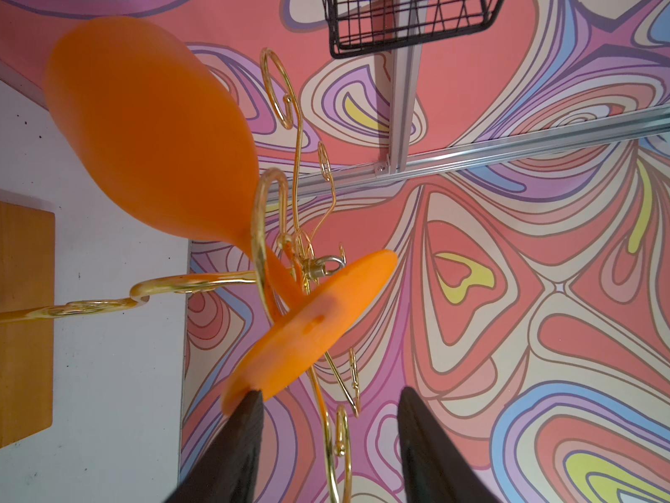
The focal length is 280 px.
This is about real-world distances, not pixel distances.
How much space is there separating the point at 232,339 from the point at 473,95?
1.981 feet

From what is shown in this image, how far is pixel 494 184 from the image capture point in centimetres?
56.7

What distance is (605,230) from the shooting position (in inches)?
20.07

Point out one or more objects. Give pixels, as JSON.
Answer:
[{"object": "gold wire wine glass rack", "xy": [260, 243]}, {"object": "orange wine glass", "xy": [151, 143]}]

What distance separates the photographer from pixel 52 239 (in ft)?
0.993

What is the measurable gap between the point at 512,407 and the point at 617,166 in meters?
0.458

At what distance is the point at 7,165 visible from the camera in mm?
287

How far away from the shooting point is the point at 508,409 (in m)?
0.462

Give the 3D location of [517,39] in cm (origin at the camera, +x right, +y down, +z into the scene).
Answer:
(24.4, -26.6, 38.2)

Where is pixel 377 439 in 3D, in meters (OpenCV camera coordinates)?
(0.071, 0.295, 0.480)

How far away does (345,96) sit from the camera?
0.433 m

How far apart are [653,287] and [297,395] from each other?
617 millimetres

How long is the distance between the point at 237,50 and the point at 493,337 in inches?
22.10

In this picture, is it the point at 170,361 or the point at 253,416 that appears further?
the point at 170,361

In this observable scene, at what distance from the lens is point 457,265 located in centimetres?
53.5

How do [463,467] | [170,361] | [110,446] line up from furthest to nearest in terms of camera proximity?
[170,361] → [110,446] → [463,467]

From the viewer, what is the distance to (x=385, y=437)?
479 millimetres
